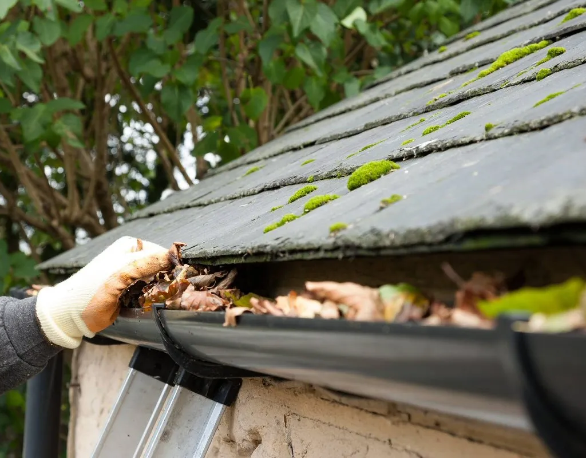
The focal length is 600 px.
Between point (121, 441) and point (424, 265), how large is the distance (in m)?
1.52

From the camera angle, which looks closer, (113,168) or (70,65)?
(70,65)

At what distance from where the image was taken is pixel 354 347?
808 mm

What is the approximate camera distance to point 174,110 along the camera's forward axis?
3.40m

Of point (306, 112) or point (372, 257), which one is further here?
point (306, 112)

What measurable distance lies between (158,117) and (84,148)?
2.48 ft

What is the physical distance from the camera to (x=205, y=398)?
1.72 metres

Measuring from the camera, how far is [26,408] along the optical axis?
11.2 ft

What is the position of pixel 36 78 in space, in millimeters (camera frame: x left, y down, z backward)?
(1381, -810, -3260)

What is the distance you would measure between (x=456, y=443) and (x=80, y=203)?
222 inches

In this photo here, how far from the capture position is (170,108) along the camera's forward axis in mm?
3396

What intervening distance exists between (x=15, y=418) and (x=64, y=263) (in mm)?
3626

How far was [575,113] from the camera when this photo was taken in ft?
3.31

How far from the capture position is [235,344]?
111 centimetres

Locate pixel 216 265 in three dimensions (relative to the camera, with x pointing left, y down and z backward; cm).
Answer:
(18, 8, -138)

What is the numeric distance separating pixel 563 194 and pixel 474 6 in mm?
3236

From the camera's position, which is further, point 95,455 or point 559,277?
point 95,455

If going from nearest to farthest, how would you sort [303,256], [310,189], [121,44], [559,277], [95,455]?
[559,277], [303,256], [310,189], [95,455], [121,44]

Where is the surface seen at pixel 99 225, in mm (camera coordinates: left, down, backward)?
(1645, -27, -5133)

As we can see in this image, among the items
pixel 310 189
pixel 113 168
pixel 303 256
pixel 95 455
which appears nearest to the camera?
pixel 303 256

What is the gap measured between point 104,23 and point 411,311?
3.23 meters

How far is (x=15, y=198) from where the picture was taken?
514 centimetres

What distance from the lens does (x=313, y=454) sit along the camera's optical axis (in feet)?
4.48
